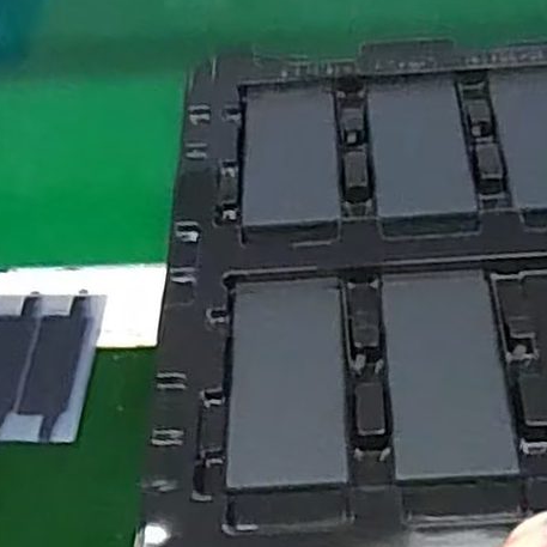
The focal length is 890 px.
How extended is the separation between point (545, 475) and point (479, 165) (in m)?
0.146

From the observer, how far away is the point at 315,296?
14.01 inches

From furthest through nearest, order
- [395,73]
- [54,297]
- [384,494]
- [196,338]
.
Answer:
1. [395,73]
2. [54,297]
3. [196,338]
4. [384,494]

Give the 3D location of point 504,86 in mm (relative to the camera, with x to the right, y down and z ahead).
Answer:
(112, -90, 422)

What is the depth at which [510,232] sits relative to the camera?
36.1 centimetres

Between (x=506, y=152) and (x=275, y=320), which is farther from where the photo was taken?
(x=506, y=152)

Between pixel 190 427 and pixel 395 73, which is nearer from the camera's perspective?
pixel 190 427

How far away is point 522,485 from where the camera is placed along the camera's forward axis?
0.299 m

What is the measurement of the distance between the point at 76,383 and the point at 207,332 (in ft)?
0.187

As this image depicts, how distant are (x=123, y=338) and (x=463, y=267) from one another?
0.465ft

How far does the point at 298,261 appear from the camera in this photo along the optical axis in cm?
36.7

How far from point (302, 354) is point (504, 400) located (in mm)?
77

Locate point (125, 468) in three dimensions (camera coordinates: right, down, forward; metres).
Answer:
(-0.054, 0.071, 0.330)

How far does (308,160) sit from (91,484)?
168 mm

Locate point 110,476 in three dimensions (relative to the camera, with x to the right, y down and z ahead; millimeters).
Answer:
(-59, 74, 330)

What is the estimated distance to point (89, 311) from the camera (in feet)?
1.239

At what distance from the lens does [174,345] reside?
13.75 inches

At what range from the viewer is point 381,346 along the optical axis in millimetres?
338

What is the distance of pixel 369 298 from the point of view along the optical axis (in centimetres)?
35.2

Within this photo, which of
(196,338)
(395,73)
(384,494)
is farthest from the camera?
(395,73)

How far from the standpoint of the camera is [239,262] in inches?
14.49

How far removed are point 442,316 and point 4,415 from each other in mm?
174

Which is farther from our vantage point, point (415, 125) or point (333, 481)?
point (415, 125)
